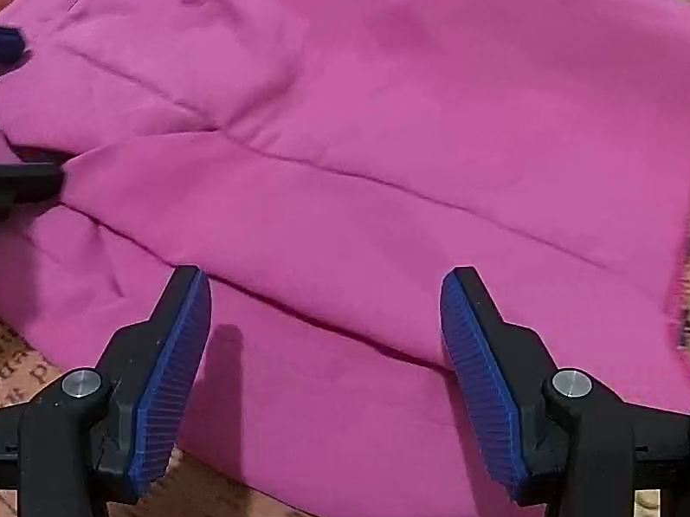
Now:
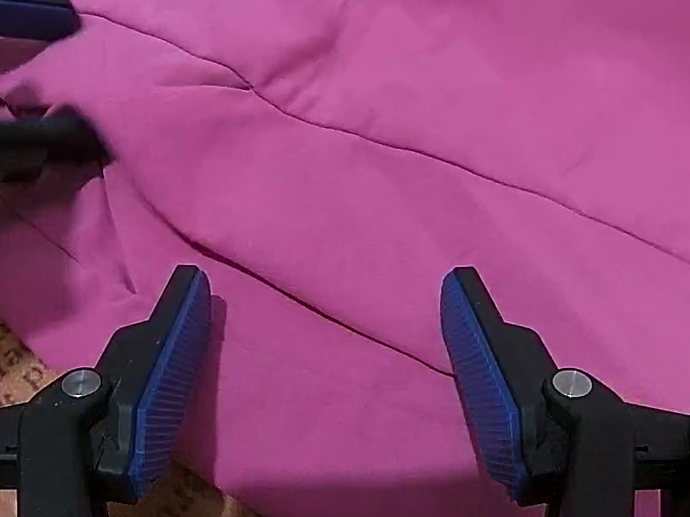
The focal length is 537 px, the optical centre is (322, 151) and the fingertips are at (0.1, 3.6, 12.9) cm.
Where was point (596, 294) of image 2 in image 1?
[519, 305]
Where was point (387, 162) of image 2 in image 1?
[338, 188]
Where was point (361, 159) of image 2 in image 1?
[316, 186]
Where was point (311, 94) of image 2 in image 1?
[271, 131]
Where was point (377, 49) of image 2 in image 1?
[331, 90]
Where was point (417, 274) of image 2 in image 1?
[370, 283]
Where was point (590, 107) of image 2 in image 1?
[517, 142]
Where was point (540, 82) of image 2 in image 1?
[472, 121]
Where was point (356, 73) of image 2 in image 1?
[312, 111]
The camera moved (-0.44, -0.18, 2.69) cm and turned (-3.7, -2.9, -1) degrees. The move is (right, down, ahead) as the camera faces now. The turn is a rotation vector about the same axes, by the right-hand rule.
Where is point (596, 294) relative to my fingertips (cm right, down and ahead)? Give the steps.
Same point in image 1: (519, 305)
Lens distortion: too large to triangulate
Estimated depth: about 12.0 cm
Right of the camera: about 7.0 cm
Down from the camera: about 3.6 cm
From the fingertips = (right, down, depth) - fingertips = (7.0, 3.6, 12.0) - (0.1, 3.6, 12.9) = (6.9, 0.0, -0.9) cm
Would closing now pinch that exact spot? no
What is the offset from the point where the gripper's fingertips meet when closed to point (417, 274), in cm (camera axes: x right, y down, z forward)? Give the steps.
Same point in image 1: (370, 283)
Lens distortion: too large to triangulate
Estimated depth: about 12.7 cm
Right of the camera = (x - centre x) * depth / focal length = (417 - 322) * 12.7 / 537 = 2.2 cm
Down from the camera = (y - centre y) * depth / focal length = (274 - 151) * 12.7 / 537 = 2.9 cm
From the fingertips = (right, down, depth) - fingertips = (2.2, 2.9, 12.7) - (0.1, 3.6, 12.9) = (2.1, -0.7, -0.2) cm
Would closing now pinch that exact spot? maybe
